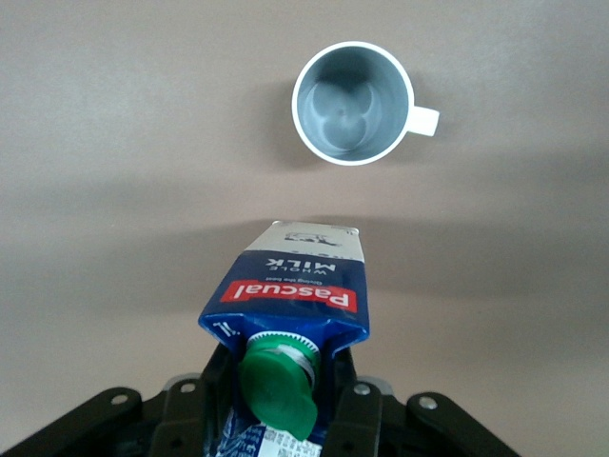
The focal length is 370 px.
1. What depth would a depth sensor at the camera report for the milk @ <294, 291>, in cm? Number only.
15.6
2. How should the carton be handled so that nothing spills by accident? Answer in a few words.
Keep it upright, without squeezing.
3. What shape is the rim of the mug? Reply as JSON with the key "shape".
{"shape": "round"}
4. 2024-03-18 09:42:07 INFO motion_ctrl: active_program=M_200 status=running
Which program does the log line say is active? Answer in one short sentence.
The active program is M_200.
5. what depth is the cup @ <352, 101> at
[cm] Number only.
33.9
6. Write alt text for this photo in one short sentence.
A black gripper holds a blue Pascual milk carton near a white mug on a plain surface.
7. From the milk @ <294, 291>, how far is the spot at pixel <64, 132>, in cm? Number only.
33.1
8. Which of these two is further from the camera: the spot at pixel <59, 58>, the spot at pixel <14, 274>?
spot at pixel <14, 274>
